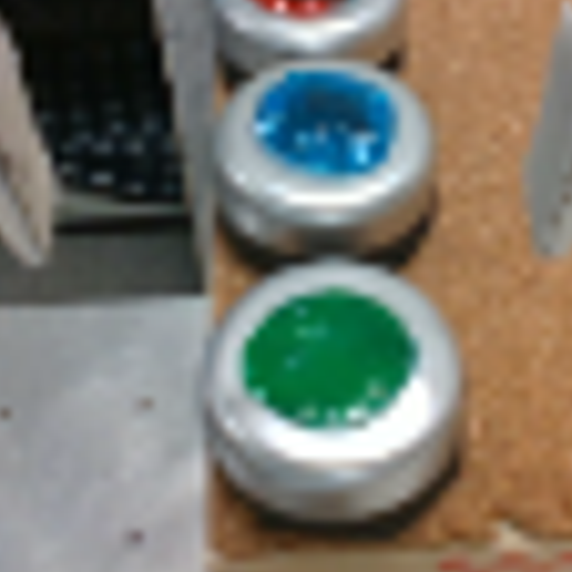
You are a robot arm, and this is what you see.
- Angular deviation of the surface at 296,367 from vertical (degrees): 77°
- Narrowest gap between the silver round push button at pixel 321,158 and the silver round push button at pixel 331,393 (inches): 0.6 inches
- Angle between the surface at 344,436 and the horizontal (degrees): 27°
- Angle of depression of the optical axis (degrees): 54°
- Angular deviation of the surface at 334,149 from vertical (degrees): 82°
